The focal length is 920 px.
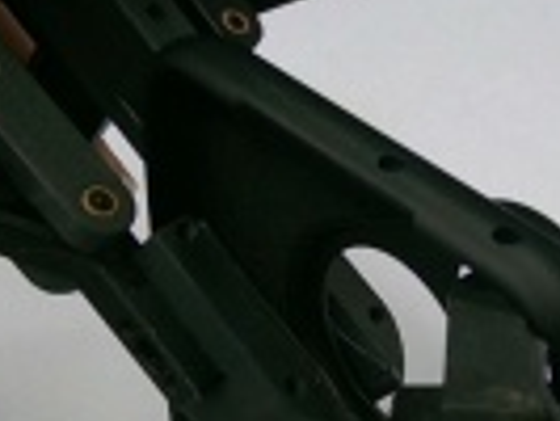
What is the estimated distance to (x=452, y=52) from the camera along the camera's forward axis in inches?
18.34

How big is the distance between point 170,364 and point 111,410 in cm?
20.4

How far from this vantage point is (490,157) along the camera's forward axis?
393 mm

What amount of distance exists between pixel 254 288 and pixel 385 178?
0.04 metres

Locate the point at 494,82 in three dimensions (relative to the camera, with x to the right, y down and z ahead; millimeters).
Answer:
(103, -62, 436)

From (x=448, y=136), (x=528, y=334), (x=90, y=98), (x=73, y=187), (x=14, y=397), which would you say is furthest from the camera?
(x=448, y=136)

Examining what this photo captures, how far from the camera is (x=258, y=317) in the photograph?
5.35 inches

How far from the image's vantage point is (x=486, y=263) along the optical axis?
0.09 metres

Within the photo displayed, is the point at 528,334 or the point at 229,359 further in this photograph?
the point at 229,359

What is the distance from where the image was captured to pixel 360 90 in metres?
0.46

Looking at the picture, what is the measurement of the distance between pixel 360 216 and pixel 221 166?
0.03 meters

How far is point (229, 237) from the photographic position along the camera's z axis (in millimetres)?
144

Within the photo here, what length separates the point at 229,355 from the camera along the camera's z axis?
13.3cm

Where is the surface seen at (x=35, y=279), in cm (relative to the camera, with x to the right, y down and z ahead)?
(-3.4, 1.0, 14.1)

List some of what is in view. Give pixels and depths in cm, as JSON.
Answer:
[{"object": "case", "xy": [528, 250], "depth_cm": 9.1}]

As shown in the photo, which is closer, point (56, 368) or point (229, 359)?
point (229, 359)

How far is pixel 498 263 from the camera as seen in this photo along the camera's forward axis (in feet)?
0.30

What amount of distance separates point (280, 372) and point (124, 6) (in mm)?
66
